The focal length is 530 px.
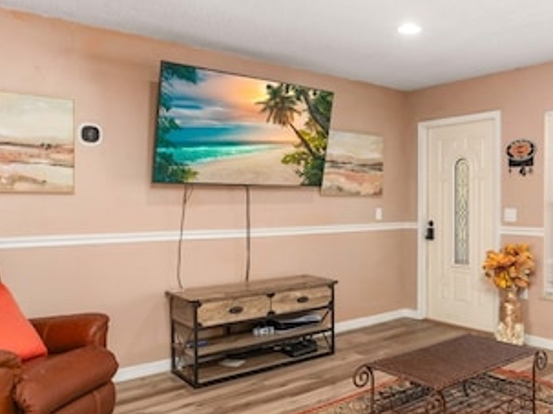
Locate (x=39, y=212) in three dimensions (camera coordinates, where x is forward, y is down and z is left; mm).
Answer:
(3838, 43, 1488)

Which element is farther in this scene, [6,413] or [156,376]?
[156,376]

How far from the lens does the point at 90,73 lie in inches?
157

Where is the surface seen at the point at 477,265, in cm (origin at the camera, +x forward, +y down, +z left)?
(489, 57, -197)

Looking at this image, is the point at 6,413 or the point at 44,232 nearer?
the point at 6,413

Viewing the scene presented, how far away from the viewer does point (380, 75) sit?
4.99 m

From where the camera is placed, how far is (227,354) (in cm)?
409

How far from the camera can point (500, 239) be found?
4.60m

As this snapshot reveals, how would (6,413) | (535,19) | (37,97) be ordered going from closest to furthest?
(6,413)
(535,19)
(37,97)

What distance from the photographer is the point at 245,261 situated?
4610 millimetres

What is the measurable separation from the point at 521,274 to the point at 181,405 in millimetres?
2874

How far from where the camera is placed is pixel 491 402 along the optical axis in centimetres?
304

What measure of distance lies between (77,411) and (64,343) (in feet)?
1.58

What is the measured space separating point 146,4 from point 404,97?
303cm

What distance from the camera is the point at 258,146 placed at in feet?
14.5

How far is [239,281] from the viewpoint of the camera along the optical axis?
4.54 m

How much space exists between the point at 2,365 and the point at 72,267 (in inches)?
53.2

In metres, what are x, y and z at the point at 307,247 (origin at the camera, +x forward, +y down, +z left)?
(4.94, 0.38, -0.32)

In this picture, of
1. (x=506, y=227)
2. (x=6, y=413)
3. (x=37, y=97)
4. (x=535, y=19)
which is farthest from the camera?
(x=506, y=227)

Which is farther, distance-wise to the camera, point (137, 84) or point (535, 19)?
point (137, 84)

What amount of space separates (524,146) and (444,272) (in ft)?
5.17

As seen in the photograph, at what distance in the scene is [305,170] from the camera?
4699 millimetres

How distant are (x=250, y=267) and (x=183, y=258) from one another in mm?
591
